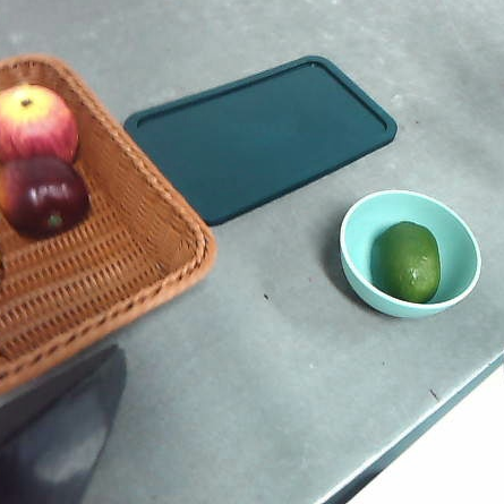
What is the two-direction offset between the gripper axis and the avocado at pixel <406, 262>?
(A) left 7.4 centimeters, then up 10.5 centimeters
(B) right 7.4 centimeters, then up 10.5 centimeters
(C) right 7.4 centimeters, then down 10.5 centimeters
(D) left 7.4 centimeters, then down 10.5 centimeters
C
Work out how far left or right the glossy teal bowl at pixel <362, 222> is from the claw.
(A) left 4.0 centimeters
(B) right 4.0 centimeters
B
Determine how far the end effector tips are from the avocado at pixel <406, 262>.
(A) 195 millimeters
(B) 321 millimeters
B
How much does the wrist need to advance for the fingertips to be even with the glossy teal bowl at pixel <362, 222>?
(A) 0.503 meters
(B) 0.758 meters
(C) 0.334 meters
C
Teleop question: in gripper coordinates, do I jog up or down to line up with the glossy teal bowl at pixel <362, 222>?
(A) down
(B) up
A
